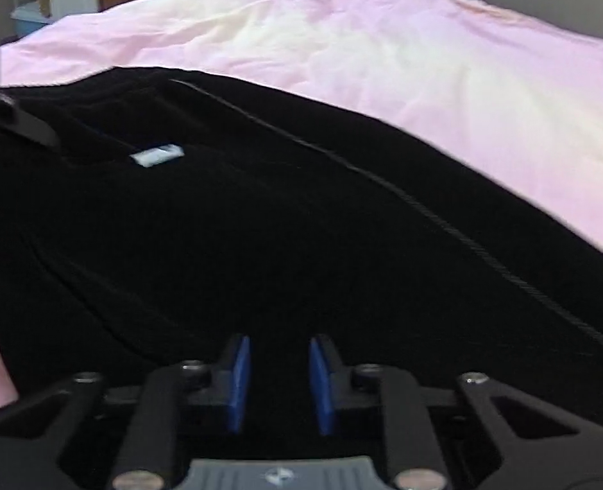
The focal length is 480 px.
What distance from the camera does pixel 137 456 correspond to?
6.2 cm

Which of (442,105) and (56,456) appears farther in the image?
(442,105)

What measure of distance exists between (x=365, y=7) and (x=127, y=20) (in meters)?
0.394

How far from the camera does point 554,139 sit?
419mm

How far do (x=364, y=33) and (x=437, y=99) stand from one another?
21.3 cm

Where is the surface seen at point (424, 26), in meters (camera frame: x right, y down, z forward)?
(0.191, -0.334, 0.666)

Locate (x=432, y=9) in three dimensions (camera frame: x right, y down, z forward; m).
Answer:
(0.231, -0.409, 0.746)

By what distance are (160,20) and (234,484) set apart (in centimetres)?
64.7

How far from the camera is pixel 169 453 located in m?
0.064

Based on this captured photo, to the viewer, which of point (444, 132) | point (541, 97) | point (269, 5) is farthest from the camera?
point (269, 5)

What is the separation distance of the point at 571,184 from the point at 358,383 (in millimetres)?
351

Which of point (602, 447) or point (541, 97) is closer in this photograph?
point (602, 447)

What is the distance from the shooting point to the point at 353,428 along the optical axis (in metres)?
0.089

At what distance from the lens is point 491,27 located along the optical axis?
2.330ft

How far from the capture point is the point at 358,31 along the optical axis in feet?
1.996

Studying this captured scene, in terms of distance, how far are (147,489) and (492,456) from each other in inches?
2.00

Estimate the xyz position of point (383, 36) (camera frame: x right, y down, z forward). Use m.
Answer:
(0.111, -0.277, 0.593)

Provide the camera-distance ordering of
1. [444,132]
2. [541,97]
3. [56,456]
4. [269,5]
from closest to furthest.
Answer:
[56,456], [444,132], [541,97], [269,5]

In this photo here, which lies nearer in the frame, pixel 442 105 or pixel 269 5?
pixel 442 105

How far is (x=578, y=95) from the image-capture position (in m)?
0.526

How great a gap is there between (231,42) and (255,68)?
0.338ft

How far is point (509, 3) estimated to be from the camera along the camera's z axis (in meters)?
0.967

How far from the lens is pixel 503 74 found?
0.531 m
